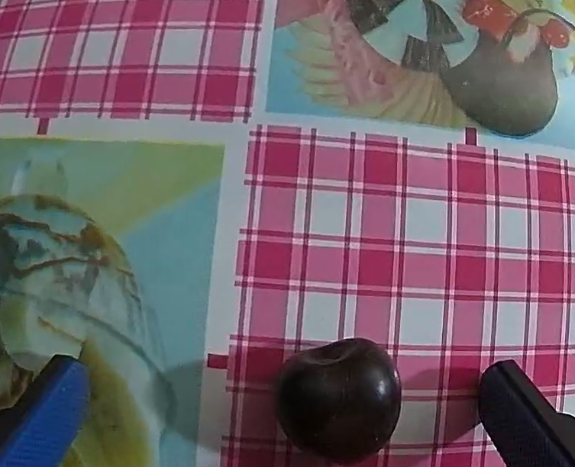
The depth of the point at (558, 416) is 8 cm.
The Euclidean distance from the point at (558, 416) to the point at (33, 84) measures 16 cm.
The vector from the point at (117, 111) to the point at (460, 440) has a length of 13 cm.
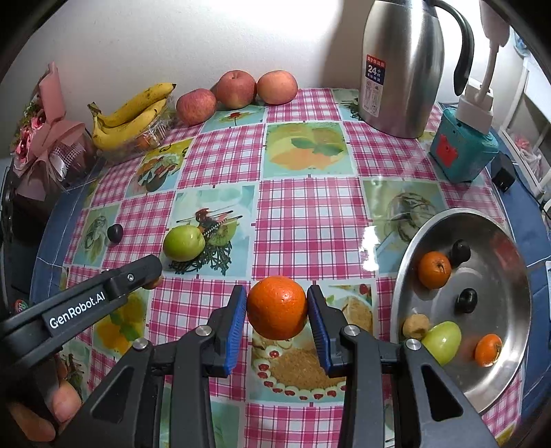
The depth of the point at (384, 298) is 18 cm.
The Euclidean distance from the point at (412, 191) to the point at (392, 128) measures 11 cm.
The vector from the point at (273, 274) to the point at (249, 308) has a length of 9 cm.
